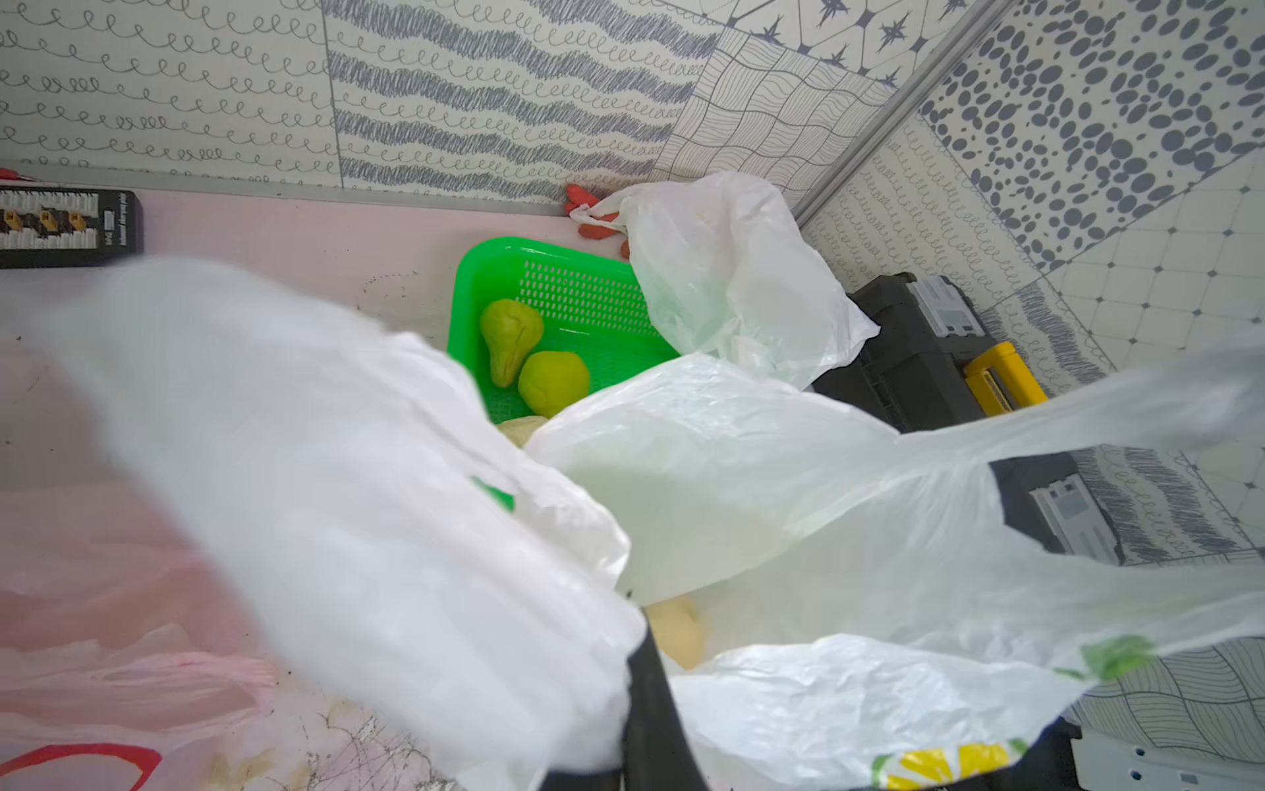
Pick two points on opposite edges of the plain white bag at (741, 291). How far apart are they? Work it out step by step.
Physical span ≈ 29.8 cm
Endpoints: (659, 182), (810, 383)
Span in pixels = √((810 − 659)² + (383 − 182)²) = 251 px
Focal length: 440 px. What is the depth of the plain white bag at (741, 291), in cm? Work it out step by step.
Distance = focal length × physical span ÷ span in pixels = 440 × 29.8 ÷ 251 = 52.2 cm
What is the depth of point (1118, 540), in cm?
53.1
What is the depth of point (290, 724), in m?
0.312
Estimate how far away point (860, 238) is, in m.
0.833
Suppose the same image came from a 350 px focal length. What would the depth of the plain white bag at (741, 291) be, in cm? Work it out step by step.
Distance = focal length × physical span ÷ span in pixels = 350 × 29.8 ÷ 251 = 41.6 cm
